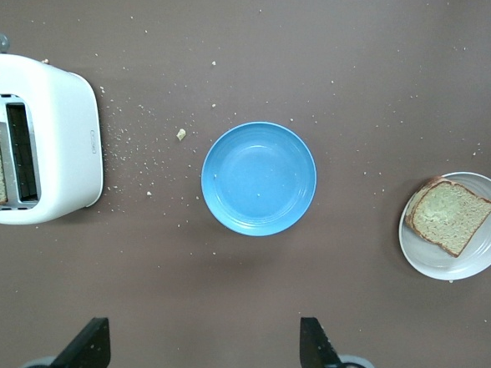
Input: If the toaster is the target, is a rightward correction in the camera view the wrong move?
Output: yes
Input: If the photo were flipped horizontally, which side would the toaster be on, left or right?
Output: right
